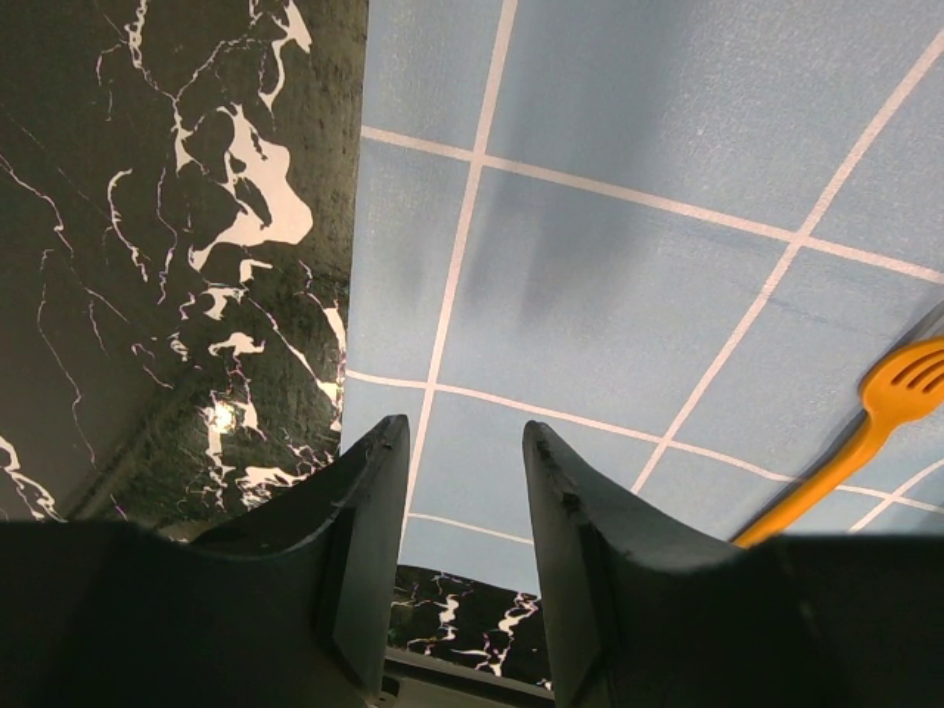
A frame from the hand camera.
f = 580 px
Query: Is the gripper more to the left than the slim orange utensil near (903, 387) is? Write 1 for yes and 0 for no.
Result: 1
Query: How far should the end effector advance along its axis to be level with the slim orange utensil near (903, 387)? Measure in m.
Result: 0.017 metres ahead.
